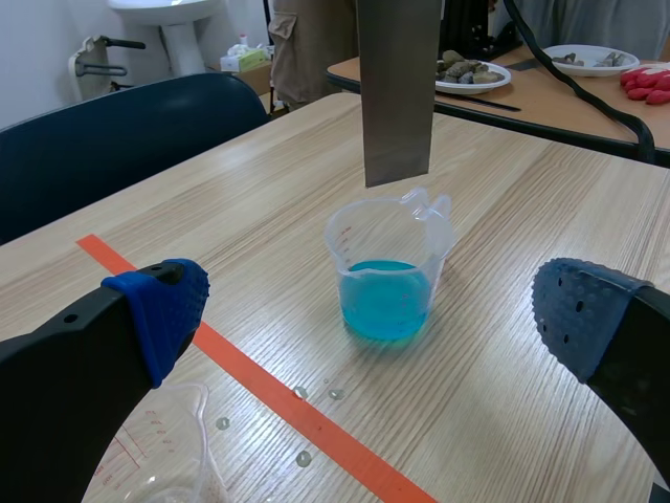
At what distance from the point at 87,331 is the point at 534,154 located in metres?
0.606

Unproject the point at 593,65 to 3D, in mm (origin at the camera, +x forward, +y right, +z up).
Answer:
(824, 517, 394)

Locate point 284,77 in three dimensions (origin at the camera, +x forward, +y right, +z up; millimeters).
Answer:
(1162, -152, 519)

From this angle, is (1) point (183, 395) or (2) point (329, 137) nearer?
(1) point (183, 395)

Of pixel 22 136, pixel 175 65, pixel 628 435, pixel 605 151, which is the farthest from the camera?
pixel 175 65

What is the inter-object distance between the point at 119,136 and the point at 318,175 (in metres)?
0.303

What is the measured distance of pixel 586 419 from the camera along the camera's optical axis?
10.87 inches

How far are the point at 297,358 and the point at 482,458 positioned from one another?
0.486 feet

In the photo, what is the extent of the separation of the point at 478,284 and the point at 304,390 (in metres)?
0.187

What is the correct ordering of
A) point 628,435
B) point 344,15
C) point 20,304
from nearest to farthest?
point 628,435 → point 20,304 → point 344,15

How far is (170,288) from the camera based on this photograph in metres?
0.093

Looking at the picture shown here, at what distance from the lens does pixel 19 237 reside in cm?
51.7

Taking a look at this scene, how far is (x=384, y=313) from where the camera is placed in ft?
1.040

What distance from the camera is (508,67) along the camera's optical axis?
85.1 cm

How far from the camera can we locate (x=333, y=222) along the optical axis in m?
0.319

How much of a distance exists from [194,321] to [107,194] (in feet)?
1.887

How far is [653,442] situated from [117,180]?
657mm

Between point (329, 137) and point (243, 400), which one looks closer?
point (243, 400)

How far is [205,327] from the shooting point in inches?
14.00

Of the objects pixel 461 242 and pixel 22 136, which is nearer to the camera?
pixel 461 242

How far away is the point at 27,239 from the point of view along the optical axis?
1.552 feet

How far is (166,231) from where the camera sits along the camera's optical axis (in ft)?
1.546

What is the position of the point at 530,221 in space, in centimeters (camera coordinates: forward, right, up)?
(44.9, 21.1, 4.2)
